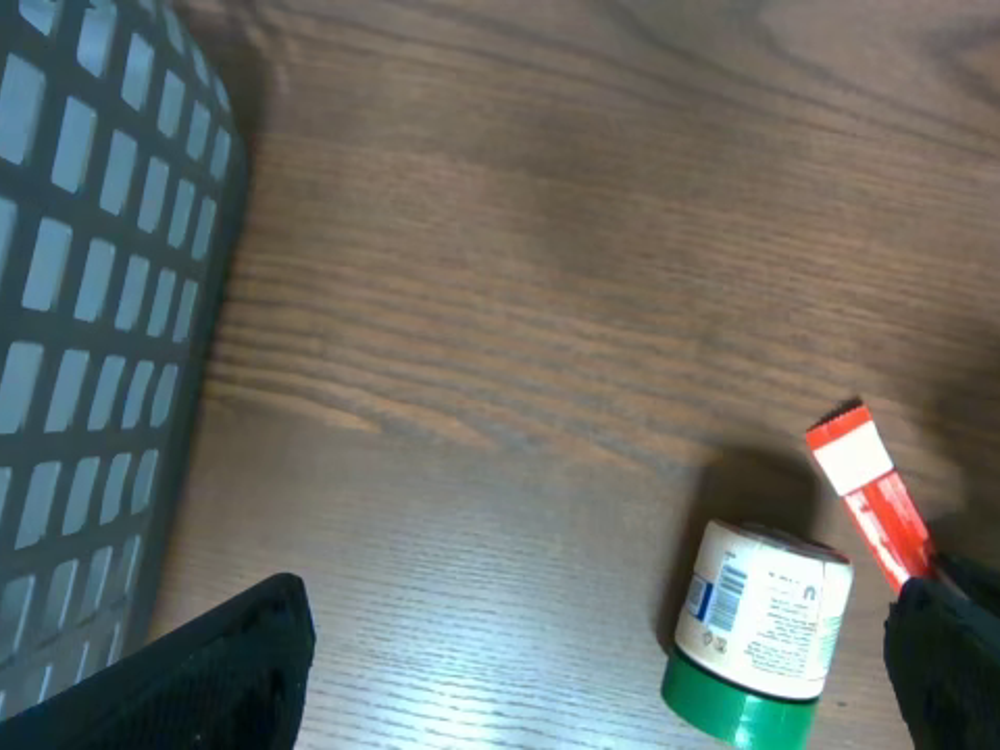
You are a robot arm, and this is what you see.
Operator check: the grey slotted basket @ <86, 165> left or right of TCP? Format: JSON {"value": "left"}
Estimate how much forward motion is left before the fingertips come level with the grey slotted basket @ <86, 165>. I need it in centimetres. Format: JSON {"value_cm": 13.9}
